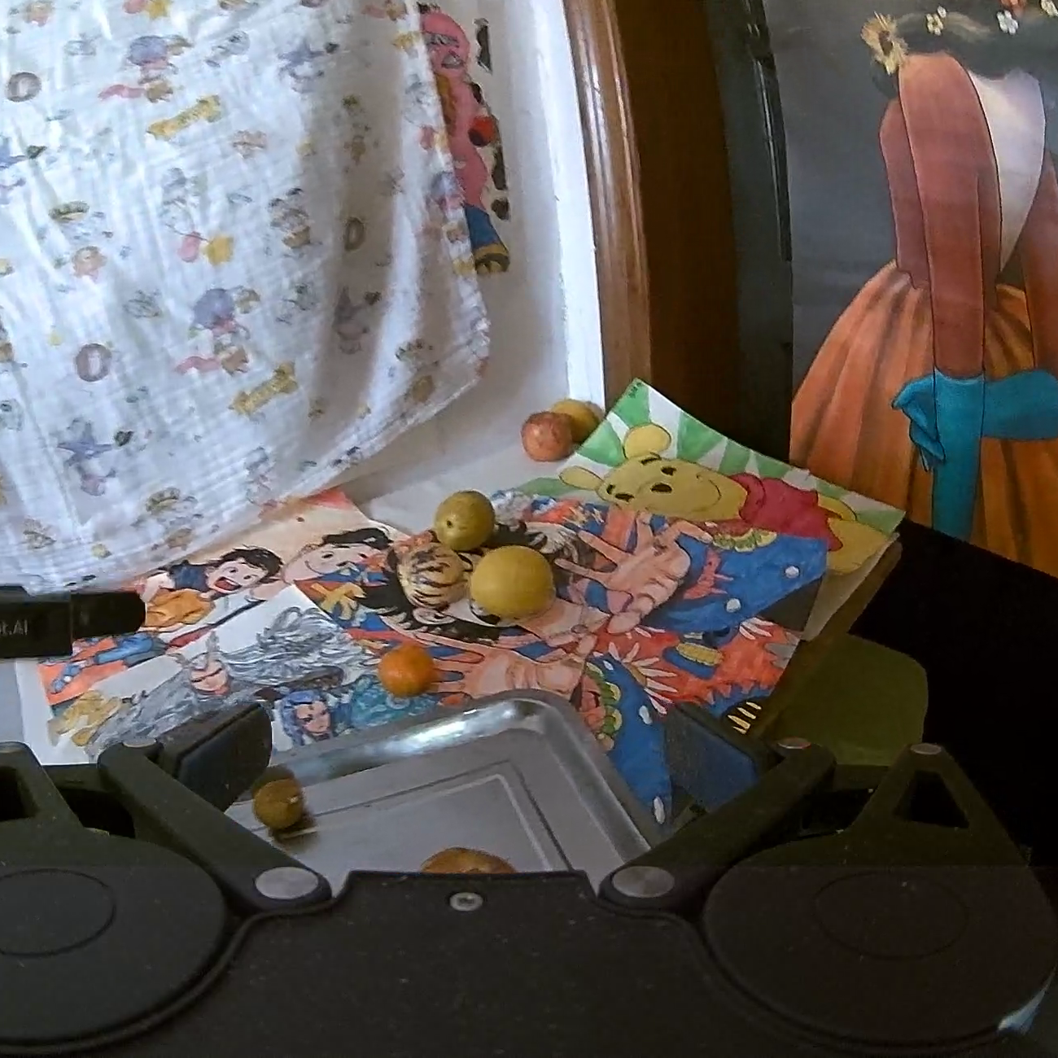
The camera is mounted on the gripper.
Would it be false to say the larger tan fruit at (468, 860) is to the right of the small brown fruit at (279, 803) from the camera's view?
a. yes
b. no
b.
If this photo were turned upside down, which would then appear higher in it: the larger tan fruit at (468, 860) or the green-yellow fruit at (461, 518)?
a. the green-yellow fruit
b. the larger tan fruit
b.
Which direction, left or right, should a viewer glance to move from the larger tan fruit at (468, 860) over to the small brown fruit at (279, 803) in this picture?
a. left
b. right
a.
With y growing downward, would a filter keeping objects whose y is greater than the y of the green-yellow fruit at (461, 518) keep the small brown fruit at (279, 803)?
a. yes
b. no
a.
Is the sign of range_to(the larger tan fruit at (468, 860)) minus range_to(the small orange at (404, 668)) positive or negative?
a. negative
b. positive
a.
